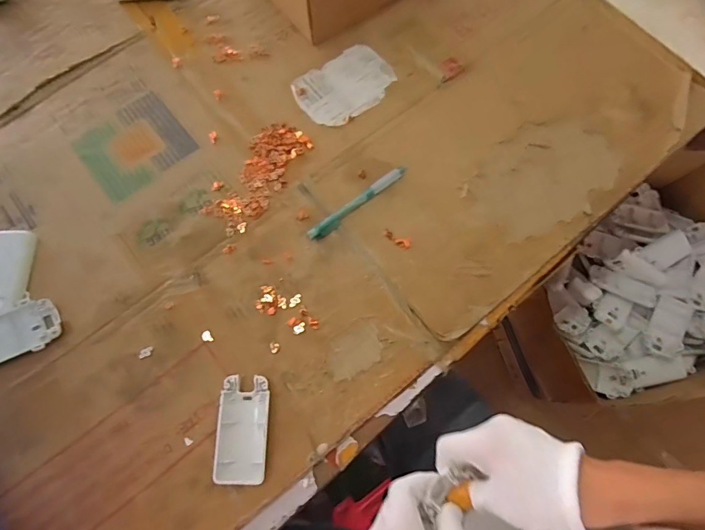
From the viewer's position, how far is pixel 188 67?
1.771 feet

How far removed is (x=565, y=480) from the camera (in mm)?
296

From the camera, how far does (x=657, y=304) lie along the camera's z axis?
0.656m

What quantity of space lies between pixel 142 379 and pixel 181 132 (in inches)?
10.80

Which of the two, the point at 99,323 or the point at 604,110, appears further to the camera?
the point at 604,110

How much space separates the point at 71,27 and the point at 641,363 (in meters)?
0.884

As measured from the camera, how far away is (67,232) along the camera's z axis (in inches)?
18.55

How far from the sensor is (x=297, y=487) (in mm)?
397

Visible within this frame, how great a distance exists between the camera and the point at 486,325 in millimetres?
451

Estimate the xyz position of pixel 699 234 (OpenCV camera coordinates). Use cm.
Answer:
(54.9, -4.6, 71.2)

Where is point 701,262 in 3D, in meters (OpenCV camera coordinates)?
(0.550, -0.002, 0.709)

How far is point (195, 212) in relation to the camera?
48.0cm

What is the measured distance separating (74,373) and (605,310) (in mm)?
678

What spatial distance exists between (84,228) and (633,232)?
0.754 metres

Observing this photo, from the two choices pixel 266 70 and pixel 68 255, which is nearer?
pixel 68 255

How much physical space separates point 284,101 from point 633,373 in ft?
1.962

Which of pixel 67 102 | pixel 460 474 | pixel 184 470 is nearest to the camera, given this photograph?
pixel 460 474

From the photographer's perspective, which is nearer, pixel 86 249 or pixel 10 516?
pixel 10 516

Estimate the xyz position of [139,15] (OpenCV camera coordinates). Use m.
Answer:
(-0.263, -0.307, 0.561)

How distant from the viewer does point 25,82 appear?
1.773 feet

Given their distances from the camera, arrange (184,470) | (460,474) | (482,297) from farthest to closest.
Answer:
(482,297) > (184,470) > (460,474)

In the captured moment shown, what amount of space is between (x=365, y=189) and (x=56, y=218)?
33.6 cm

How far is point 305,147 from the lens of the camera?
19.89 inches
